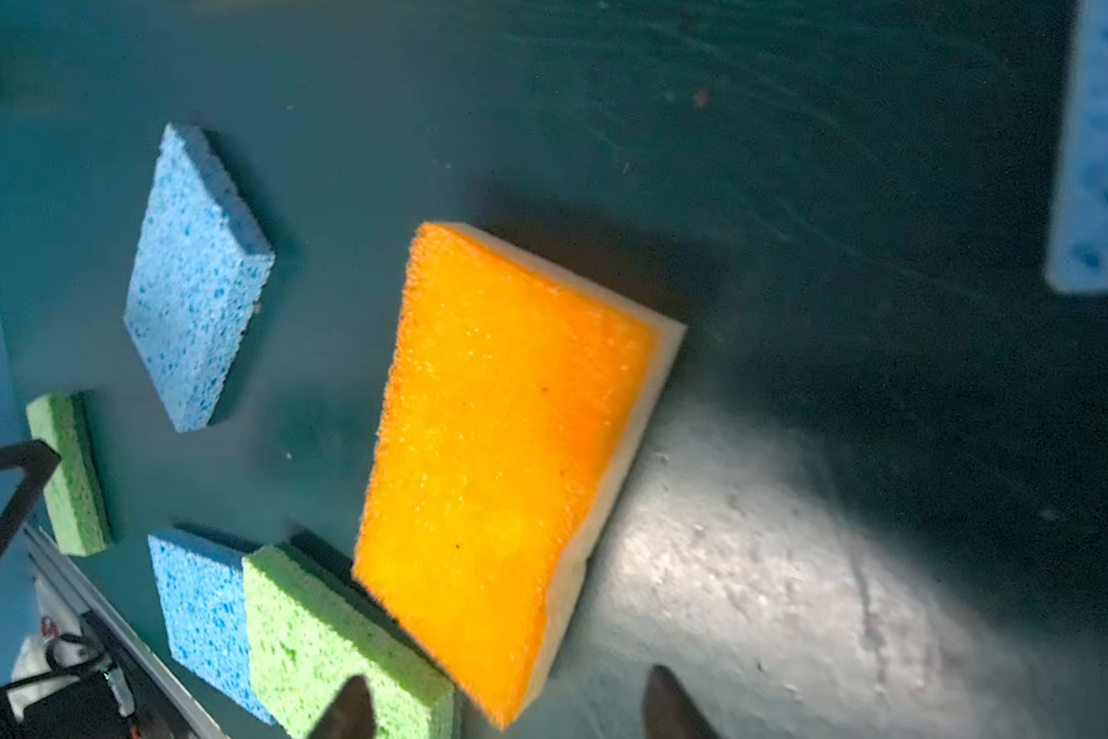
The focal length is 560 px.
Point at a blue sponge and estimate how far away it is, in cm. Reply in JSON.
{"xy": [206, 258], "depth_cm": 23.7}
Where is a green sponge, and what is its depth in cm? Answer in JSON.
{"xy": [73, 496], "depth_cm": 41.7}
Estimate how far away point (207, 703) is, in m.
0.366
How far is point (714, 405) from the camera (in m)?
0.130
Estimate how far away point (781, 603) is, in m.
0.127
